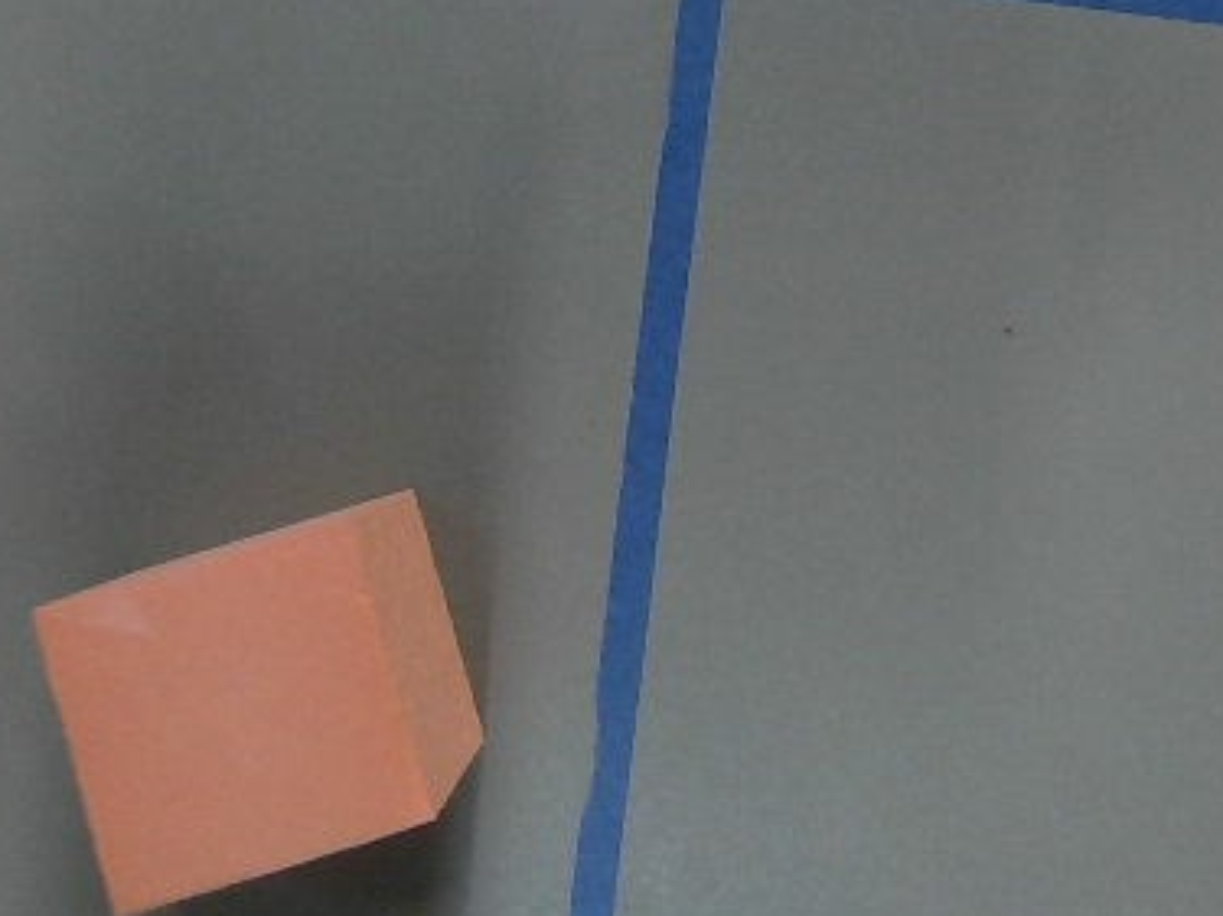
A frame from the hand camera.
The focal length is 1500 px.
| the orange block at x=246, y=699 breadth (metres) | 0.079 |
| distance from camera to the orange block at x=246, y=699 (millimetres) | 278 |
